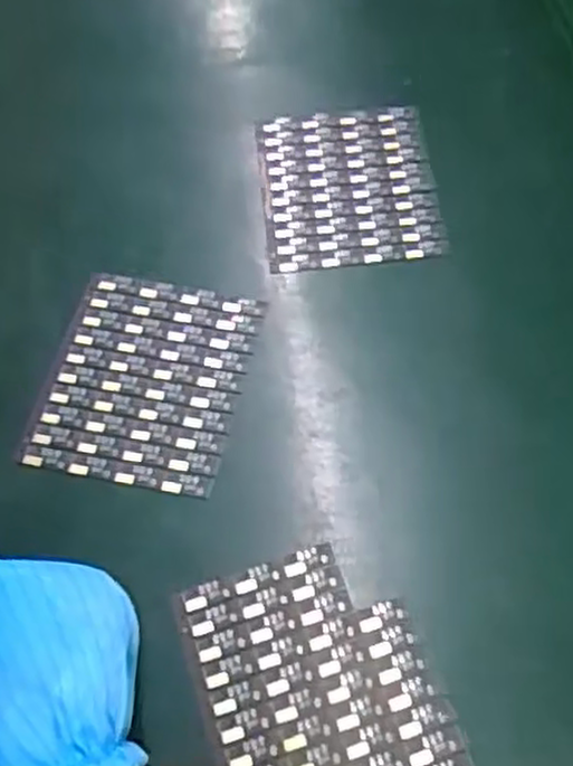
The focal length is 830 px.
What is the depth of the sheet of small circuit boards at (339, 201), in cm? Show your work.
Edge pixels: (262, 198), (434, 179)
True span ≈ 8.6 cm
Apparent span = √((434 − 262)² + (198 − 179)²) = 173 px
Depth = focal length × true span ÷ apparent span = 830 × 8.6 ÷ 173 = 41.3 cm
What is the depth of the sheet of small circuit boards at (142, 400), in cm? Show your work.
Edge pixels: (171, 284), (111, 483)
True span ≈ 8.9 cm
Apparent span = √((171 − 111)² + (483 − 284)²) = 208 px
Depth = focal length × true span ÷ apparent span = 830 × 8.9 ÷ 208 = 35.5 cm
